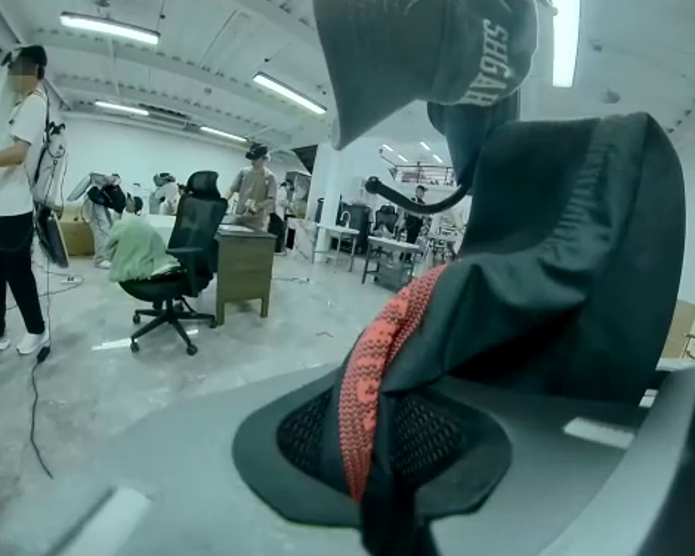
[request] Could you estimate how far point 457,68 is from the camera, in centimeters? Tell me briefly.
[reply] Approximately 9 centimeters.
[request] Point 360,255: less than 600 centimeters from camera? Answer yes or no.
[reply] Yes
[request] Which is further off, point 323,281 or point 330,190? Tell me briefly.
[reply] Point 330,190 lies farther out.
